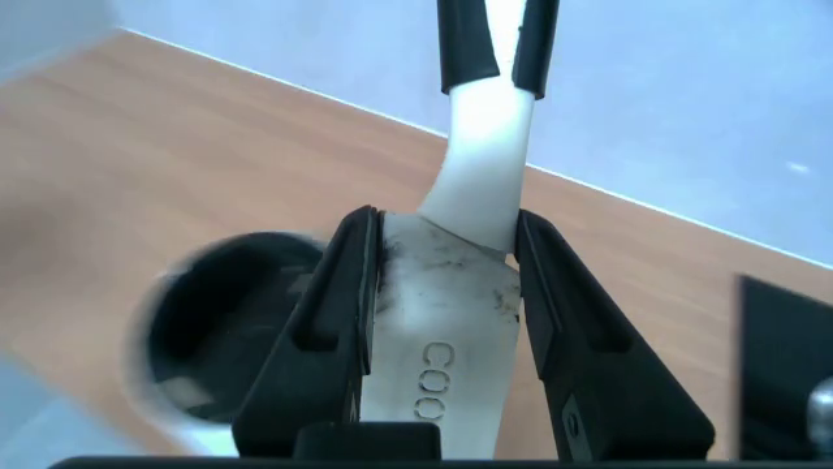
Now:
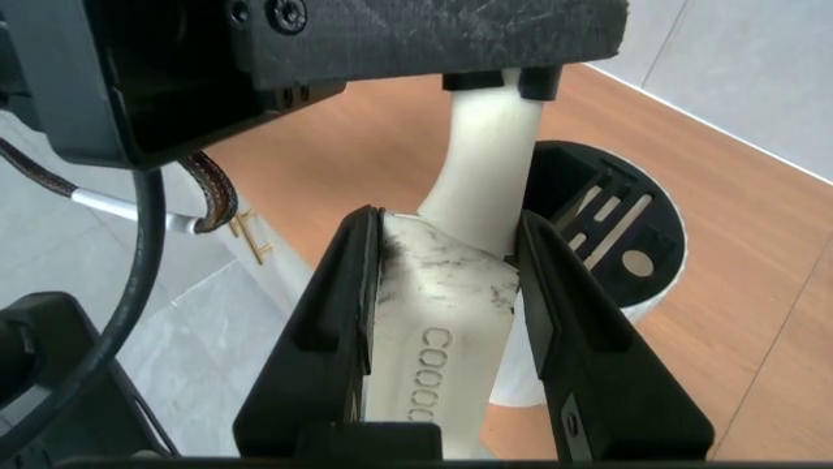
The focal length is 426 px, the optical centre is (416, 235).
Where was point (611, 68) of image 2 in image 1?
[401, 118]
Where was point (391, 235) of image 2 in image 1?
moved
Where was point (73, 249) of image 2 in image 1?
out of view
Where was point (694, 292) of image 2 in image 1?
hidden
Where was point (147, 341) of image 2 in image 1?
out of view
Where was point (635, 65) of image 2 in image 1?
[419, 114]
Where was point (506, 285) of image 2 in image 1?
moved
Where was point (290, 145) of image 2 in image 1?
[70, 260]
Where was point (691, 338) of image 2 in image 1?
hidden
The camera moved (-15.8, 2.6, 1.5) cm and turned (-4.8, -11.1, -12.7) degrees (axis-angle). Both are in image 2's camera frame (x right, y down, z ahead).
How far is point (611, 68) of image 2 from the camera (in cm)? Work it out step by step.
Same point in image 1: (401, 118)
Lens distortion: small
With the camera's turn undone = (401, 118) rotated by (4.8, 11.1, 12.7) degrees = (516, 85)
Disparity in x = 516 − 611 = -95 px
Pixels from centre = 516 − 416 = 100 px
Depth = (focal length × move right − pixels from centre × move ahead) ÷ disparity = (426 × (-15.8) − 100 × 1.5) ÷ (-95) = (-6730.8 − 150) ÷ (-95) = -6880.8 ÷ (-95) = 72.4 cm
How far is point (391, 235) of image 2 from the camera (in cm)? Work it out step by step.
Same point in image 1: it moved, so can't triangulate
Depth ≈ 13.7 cm
